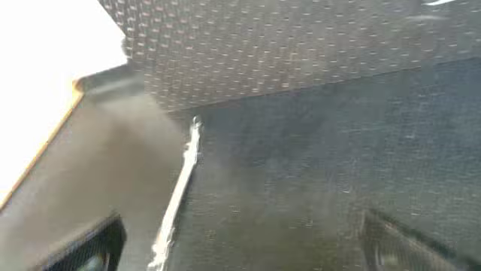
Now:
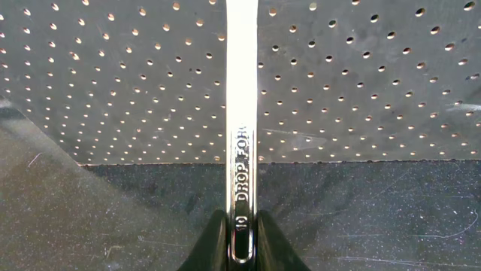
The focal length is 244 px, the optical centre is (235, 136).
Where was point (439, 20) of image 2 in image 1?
out of view
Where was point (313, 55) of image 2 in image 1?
[281, 12]
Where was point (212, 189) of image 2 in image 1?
[232, 121]
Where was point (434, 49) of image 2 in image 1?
out of view
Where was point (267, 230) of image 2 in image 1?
on the gripper
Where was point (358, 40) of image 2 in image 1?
out of view
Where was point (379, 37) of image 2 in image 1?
out of view
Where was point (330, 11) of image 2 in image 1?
out of view
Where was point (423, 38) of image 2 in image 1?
out of view
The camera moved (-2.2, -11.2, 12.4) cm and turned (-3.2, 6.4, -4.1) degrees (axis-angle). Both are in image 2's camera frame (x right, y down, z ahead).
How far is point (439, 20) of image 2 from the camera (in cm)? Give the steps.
Same point in image 1: out of view, so can't triangulate
Depth by eye ~ 15.3 cm
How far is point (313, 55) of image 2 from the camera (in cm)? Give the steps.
Same point in image 1: (281, 12)
Lens distortion: small
With the camera's turn undone = (281, 12) rotated by (3.2, -6.4, 4.1) degrees = (264, -1)
Shift in y = -1 - 55 = -56 px
Pixels from centre = -1 - 136 = -137 px
Depth = (focal length * move down - pixels from centre * move ahead) / shift = (244 * (-11.2) - (-137) * 12.4) / (-56) = (-2732.8 - (-1698.8)) / (-56) = -1034 / (-56) = 18.5 cm
